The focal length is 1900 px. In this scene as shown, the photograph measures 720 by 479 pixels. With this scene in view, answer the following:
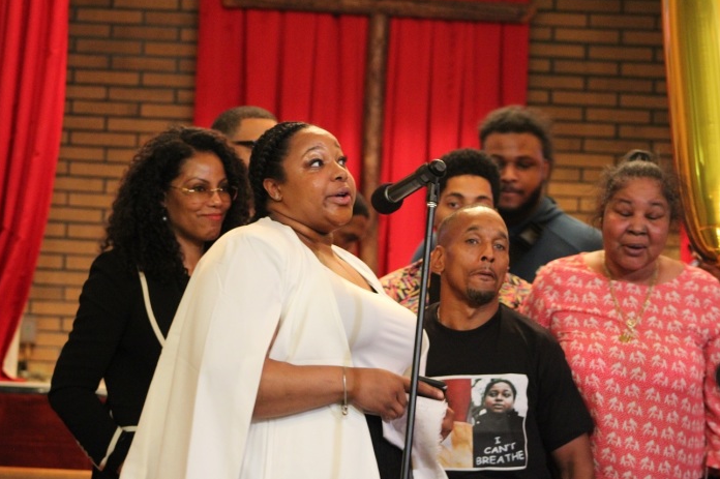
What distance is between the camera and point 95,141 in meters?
10.8

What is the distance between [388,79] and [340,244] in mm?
2605

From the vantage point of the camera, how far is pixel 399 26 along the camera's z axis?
10601 mm

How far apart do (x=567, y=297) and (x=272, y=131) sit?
4.61 feet

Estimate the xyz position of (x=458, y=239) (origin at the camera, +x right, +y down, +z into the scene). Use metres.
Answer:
(0.29, 0.00, 5.56)

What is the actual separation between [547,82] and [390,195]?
22.4 ft

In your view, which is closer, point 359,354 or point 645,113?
point 359,354

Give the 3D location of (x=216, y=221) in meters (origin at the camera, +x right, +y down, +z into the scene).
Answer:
(-0.42, -0.05, 5.52)

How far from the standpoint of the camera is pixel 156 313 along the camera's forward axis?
511 cm

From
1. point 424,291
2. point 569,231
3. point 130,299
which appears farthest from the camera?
point 569,231

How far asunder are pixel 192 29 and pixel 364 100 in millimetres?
1099

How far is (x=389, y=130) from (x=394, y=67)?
1.17 feet

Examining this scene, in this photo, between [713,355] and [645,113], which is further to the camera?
[645,113]

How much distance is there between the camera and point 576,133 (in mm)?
10960

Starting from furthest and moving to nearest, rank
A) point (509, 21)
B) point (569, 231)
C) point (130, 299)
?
1. point (509, 21)
2. point (569, 231)
3. point (130, 299)

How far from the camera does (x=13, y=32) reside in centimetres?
918

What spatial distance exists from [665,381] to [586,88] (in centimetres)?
581

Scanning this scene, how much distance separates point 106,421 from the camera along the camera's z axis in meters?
4.89

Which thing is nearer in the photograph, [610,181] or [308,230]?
[308,230]

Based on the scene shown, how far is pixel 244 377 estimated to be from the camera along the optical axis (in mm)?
3937

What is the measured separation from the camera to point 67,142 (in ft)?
35.5

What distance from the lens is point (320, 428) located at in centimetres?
411

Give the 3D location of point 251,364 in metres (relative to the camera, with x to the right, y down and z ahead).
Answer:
(-0.22, 0.26, 3.94)
